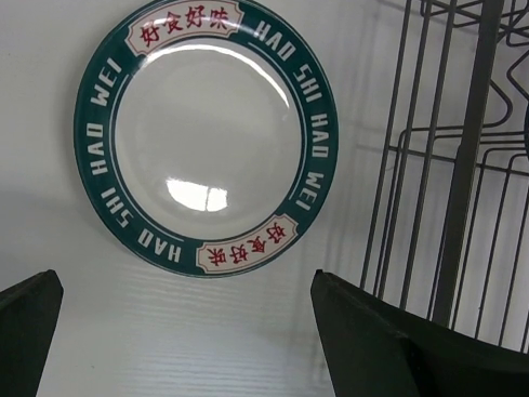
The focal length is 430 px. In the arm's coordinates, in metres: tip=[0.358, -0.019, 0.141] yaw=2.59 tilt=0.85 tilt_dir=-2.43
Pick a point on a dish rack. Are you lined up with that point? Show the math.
Dish rack: at (454, 251)
Going straight down, the gripper lands at: (126, 244)
Offset right in the picture ≈ 0.156 m
Offset up in the picture ≈ 0.000 m
Picture right, in the arm's axes = (cos(yaw), sin(yaw)) = (cos(2.59), sin(2.59)) = (-0.852, 0.524)
Picture up, in the arm's axes = (-sin(yaw), cos(yaw)) = (-0.524, -0.852)
Move = offset right × picture right + offset up × picture up = 0.156 × (-0.852, 0.524) + 0.000 × (-0.524, -0.852) = (-0.133, 0.082) m
New position = tip + move = (0.358, -0.019) + (-0.133, 0.082) = (0.225, 0.063) m
Distance to move = √((-0.133)² + 0.082²) = 0.156 m
Lined up (within 0.02 m)? 0.156 ≥ 0.02, so no
